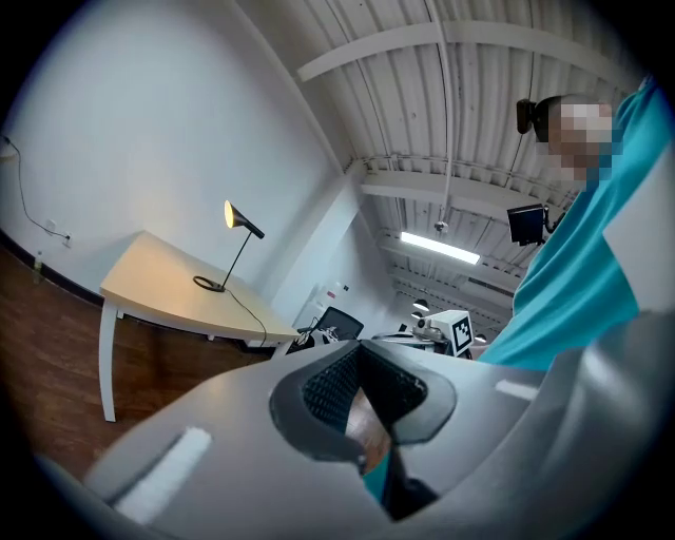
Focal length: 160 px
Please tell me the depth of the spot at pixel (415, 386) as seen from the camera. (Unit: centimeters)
approximately 5.8 cm

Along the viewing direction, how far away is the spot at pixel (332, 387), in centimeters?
approximately 7.4 cm

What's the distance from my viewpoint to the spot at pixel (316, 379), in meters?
approximately 0.066 m

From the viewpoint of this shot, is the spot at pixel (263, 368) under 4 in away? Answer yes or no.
yes

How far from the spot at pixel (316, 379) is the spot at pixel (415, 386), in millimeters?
approximately 46 mm

